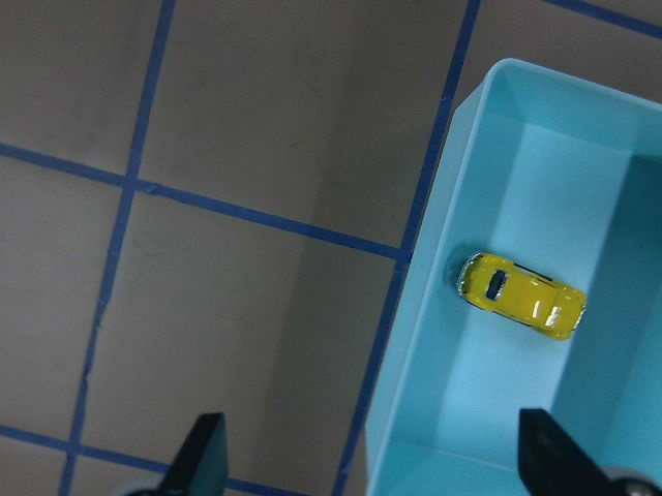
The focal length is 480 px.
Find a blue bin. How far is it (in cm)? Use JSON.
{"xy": [548, 183], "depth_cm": 40.5}
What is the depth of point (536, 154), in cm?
40.2
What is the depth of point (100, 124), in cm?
39.2
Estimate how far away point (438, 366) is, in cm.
42.4
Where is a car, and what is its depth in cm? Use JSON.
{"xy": [492, 283], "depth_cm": 38.4}
